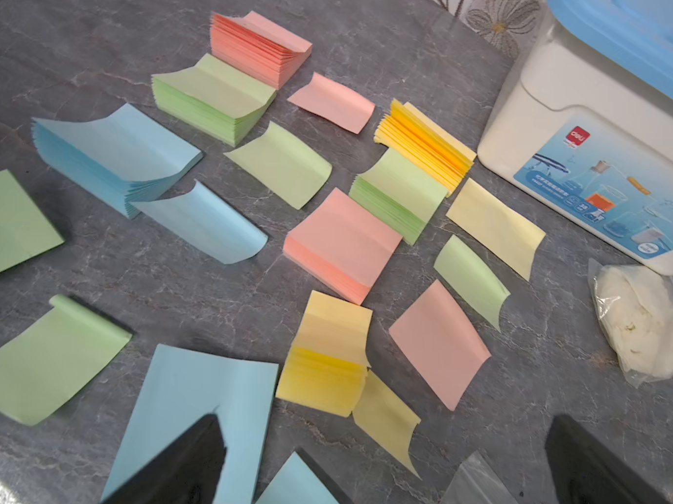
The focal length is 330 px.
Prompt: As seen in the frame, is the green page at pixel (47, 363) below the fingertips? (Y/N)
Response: N.

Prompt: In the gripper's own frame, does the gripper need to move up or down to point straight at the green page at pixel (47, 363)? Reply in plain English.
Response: To aim directly at the green page at pixel (47, 363), the end effector must shift, in its own frame, down.

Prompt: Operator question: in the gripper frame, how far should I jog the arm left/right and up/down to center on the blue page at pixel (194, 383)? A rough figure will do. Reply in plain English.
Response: The sideways and vertical offset from the gripper's axis to the blue page at pixel (194, 383) is 0.12 metres left and 0.08 metres down.

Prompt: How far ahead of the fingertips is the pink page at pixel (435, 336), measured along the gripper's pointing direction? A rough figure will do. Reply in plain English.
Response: The axial distance from the jaws to the pink page at pixel (435, 336) is 0.16 metres.

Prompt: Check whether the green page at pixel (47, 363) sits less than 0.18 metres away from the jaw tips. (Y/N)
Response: N

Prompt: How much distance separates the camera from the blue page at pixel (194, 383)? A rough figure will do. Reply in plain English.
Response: From where the picture was taken, the blue page at pixel (194, 383) is about 0.21 metres away.

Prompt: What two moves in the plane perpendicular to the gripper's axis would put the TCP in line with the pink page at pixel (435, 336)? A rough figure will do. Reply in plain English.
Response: To center the pink page at pixel (435, 336) on the tool axis, the gripper moves 0.04 metres right and 0.11 metres down.

